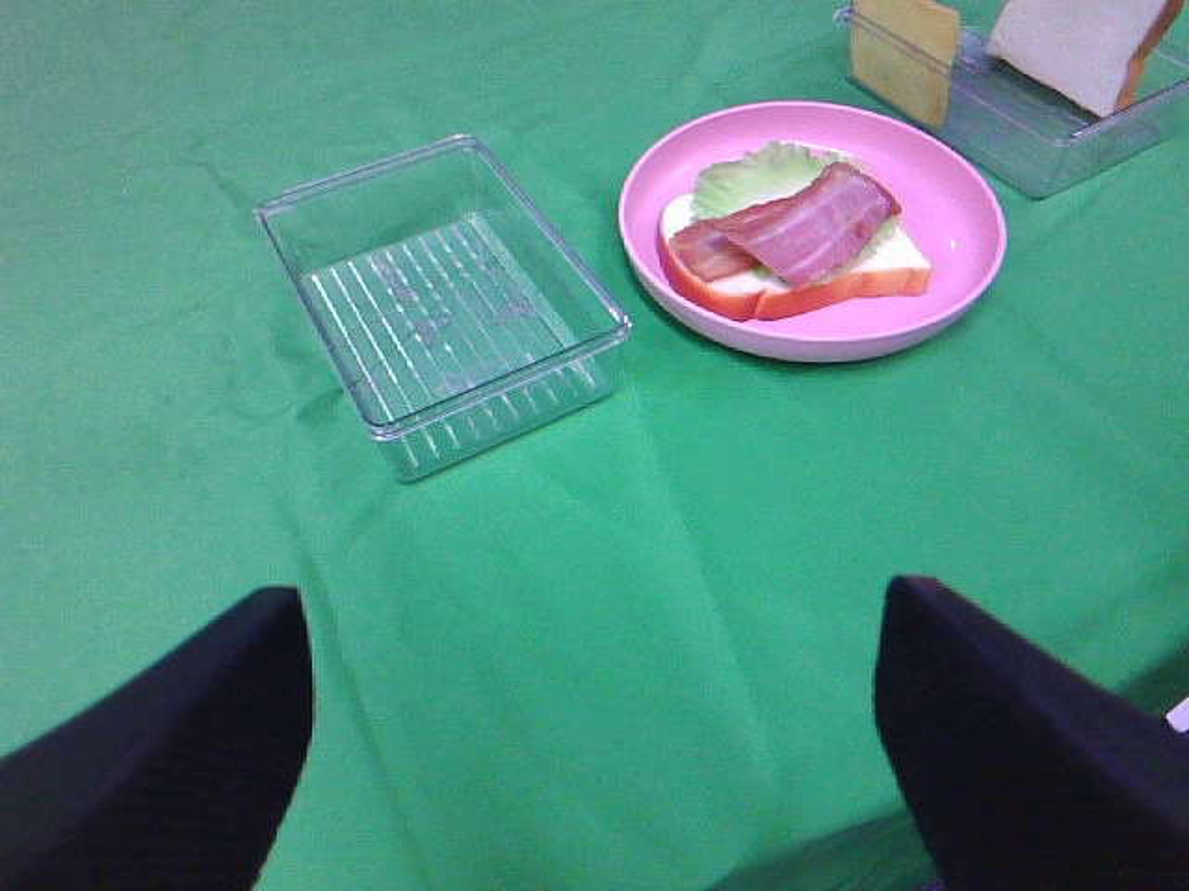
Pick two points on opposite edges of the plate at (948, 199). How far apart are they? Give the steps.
True size: about 20.7 cm
Opposite edges: (621, 231), (1006, 231)
Size in the image = 1006 - 621 = 385 px
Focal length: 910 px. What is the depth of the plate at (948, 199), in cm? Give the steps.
Depth = focal length * true size / size in the image = 910 * 20.7 / 385 = 48.9 cm
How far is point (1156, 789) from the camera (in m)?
0.071
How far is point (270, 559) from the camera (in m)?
0.413
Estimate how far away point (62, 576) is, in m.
0.412
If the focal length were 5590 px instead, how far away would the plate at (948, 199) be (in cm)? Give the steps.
Depth = focal length * true size / size in the image = 5590 * 20.7 / 385 = 300.6 cm
